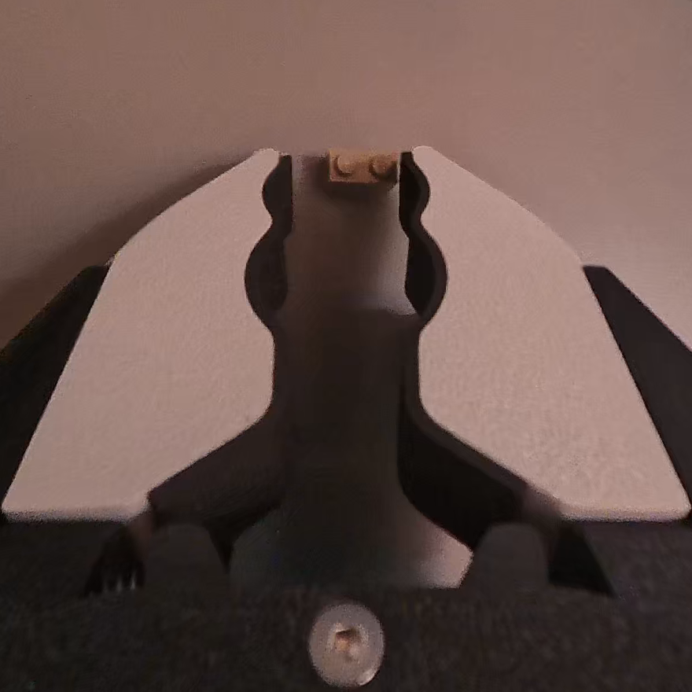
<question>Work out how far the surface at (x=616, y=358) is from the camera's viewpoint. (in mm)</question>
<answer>Around 82 mm</answer>
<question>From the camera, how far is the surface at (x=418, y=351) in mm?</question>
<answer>Around 83 mm</answer>
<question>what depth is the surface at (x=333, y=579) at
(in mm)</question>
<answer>Around 151 mm</answer>
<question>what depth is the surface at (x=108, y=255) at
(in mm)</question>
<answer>Around 141 mm</answer>
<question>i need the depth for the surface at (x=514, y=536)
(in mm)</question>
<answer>Around 65 mm</answer>
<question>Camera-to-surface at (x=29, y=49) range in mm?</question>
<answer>Around 136 mm</answer>
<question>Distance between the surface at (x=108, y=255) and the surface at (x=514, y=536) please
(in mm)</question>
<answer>Around 109 mm</answer>
